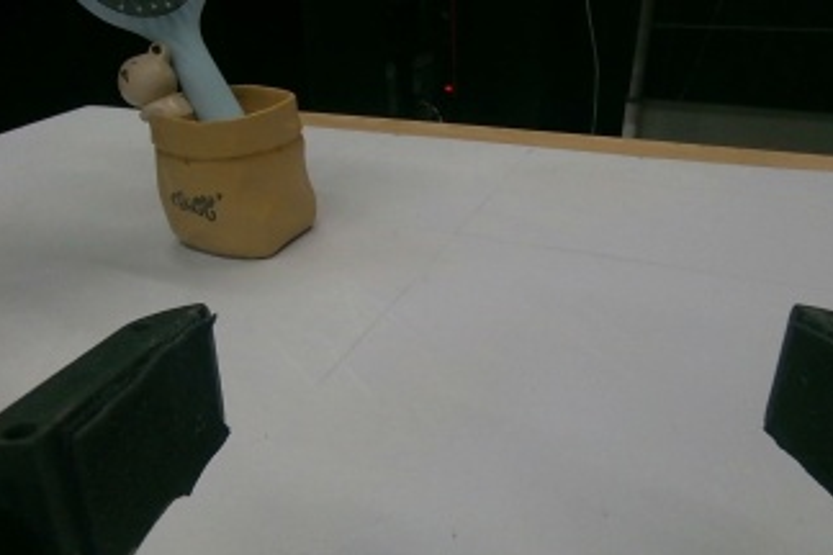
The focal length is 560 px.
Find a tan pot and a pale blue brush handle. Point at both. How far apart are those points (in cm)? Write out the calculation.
Tan pot: pixel (237, 196), depth: about 28.3 cm
Pale blue brush handle: pixel (173, 29), depth: about 27.2 cm
Gap across the image: about 8.5 cm
Depth gap = 28.3 - 27.2 = 1.1 cm
Distance = sqrt(gap across the image^2 + depth gap^2) = sqrt(8.5^2 + 1.1^2) = 8.6 cm
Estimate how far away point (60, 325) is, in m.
0.27
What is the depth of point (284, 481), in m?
0.18
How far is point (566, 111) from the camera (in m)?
1.69
